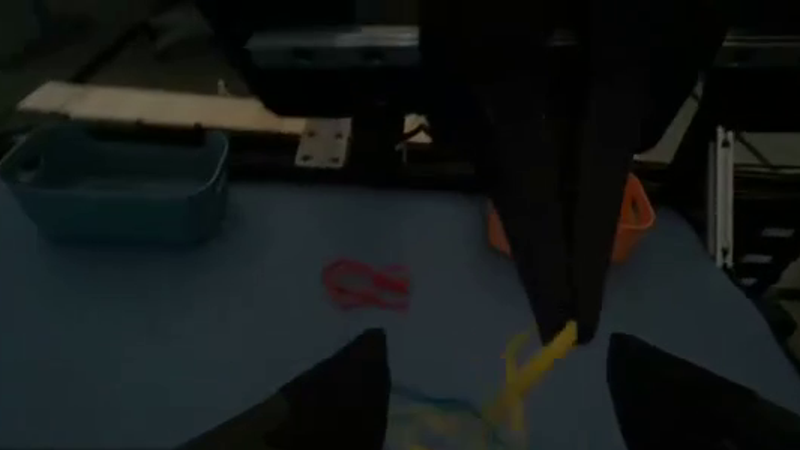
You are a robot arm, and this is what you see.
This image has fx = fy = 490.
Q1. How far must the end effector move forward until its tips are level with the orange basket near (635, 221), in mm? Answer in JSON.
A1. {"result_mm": 366}

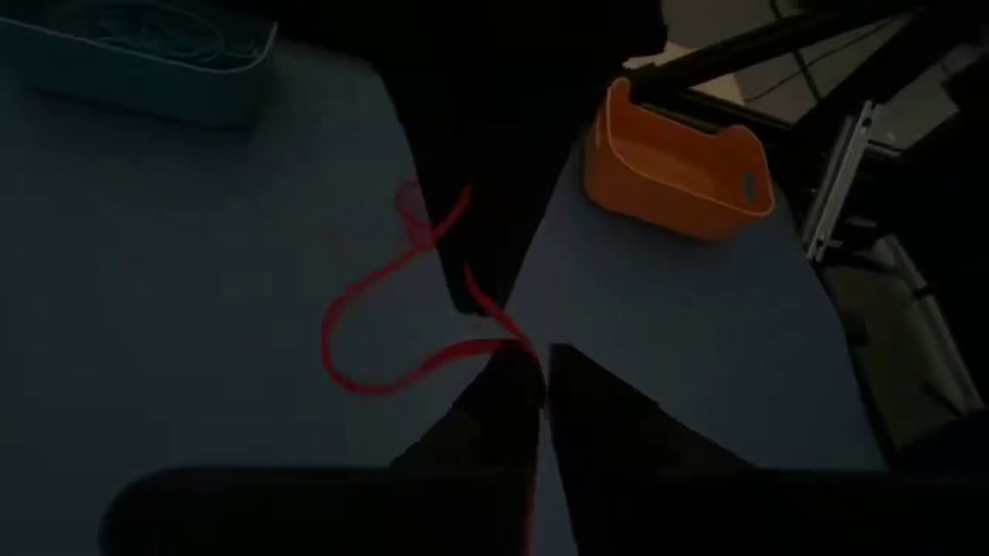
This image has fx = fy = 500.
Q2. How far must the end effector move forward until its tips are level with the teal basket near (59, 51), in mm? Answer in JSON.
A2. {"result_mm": 196}

